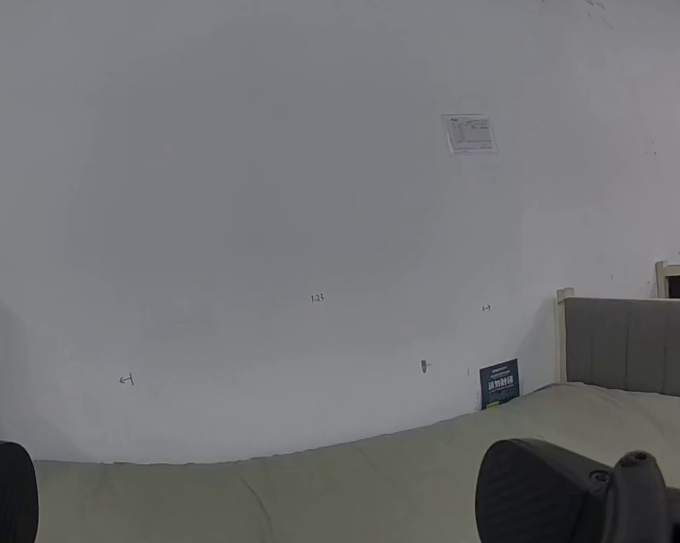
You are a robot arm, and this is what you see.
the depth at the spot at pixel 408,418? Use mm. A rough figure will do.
1284 mm
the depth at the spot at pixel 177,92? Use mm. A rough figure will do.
1157 mm
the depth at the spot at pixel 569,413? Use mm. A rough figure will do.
1052 mm
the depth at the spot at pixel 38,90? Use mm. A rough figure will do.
1038 mm
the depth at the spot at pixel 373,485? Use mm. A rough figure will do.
878 mm
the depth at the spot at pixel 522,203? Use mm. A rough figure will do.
1416 mm
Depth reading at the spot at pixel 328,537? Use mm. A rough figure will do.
674 mm
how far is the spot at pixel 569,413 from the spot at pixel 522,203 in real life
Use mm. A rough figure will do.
778 mm
